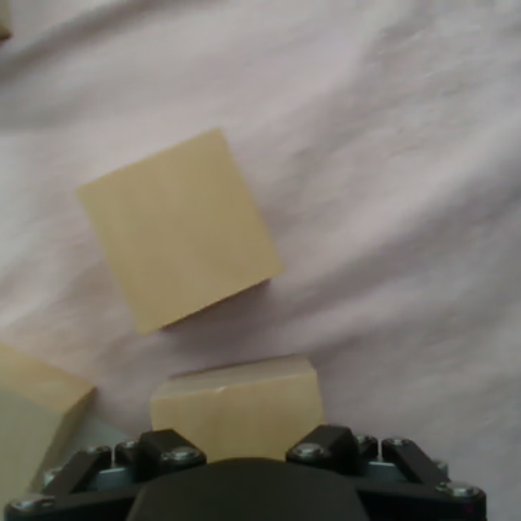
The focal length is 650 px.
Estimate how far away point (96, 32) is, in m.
0.301
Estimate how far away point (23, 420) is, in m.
0.235
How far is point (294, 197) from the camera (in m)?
0.304
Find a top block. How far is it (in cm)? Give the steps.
Location: (171, 207)
Endpoints: (148, 158), (212, 303)
Apparent size = sqrt((212 - 148)**2 + (303 - 158)**2) = 158 px
Physical size ~ 5.9 cm
Distance = focal length * physical size / apparent size = 650 * 5.9 / 158 = 24.3 cm
